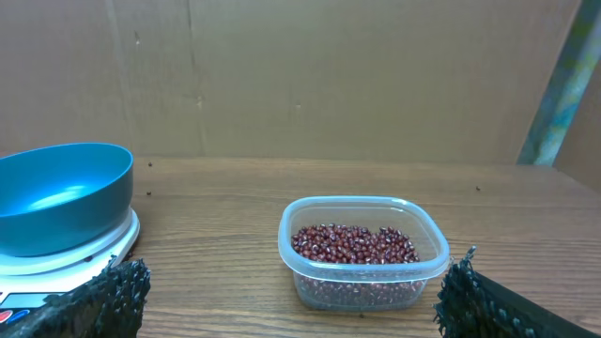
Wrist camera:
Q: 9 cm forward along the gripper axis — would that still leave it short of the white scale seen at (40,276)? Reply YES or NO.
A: YES
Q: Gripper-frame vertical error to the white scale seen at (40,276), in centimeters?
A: Down by 14.9 cm
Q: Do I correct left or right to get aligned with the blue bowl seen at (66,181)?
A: Left
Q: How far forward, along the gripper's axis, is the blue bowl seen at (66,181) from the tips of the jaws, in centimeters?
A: 27.8 cm
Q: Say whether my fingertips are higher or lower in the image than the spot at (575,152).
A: Lower
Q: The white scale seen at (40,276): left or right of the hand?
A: Left
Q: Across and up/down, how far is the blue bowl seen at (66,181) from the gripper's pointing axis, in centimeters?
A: Left by 30.6 cm, down by 11.0 cm
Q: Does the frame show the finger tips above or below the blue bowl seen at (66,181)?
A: Below
